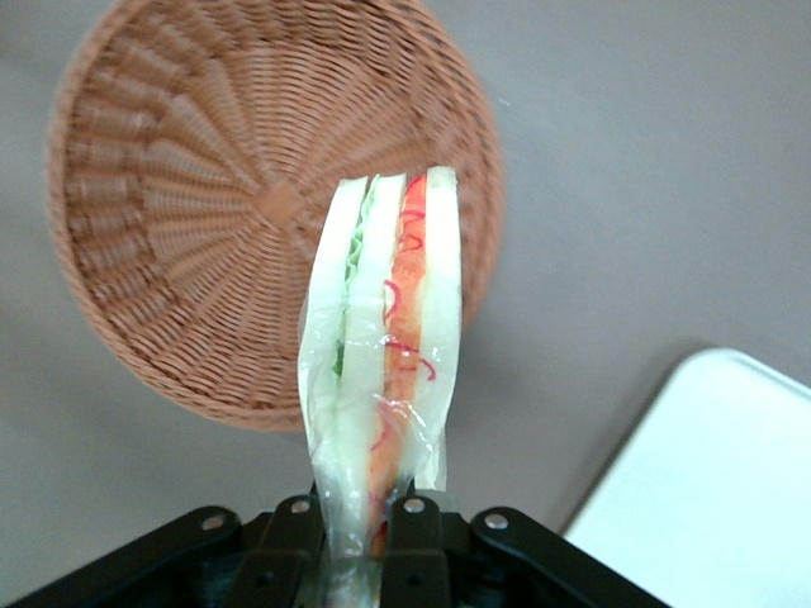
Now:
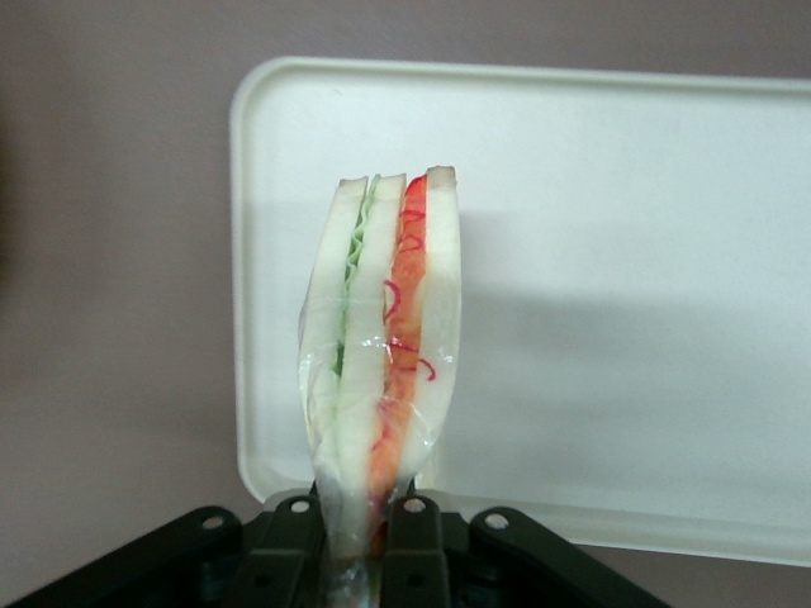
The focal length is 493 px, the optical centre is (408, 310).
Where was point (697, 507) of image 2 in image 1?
out of view
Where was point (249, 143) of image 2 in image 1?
[669, 382]
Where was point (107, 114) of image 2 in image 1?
[571, 309]
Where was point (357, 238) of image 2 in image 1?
moved
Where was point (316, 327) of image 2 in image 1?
moved
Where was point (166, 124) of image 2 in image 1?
[612, 337]
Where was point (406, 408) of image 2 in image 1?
moved
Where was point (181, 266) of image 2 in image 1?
[560, 434]
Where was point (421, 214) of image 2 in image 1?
moved
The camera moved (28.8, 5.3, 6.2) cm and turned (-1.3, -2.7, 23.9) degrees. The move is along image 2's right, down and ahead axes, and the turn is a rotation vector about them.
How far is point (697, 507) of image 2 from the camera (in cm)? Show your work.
Match in image 1: out of view, so can't triangulate
Depth ≈ 29.9 cm
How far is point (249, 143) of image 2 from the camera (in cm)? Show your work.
Match in image 1: (669, 382)
Lens distortion: small
With the camera's turn undone = (669, 382) rotated by (1.3, 2.7, -23.9) degrees = (704, 253)
Shift in x = 704 − 249 = 455 px
Pixels from centre = 704 − 408 = 296 px
Depth = (focal length × move right − pixels from centre × move ahead) ÷ shift = (493 × 28.8 − 296 × 6.2) ÷ 455 = (14198.4 − 1835.2) ÷ 455 = 12363.2 ÷ 455 = 27.2 cm
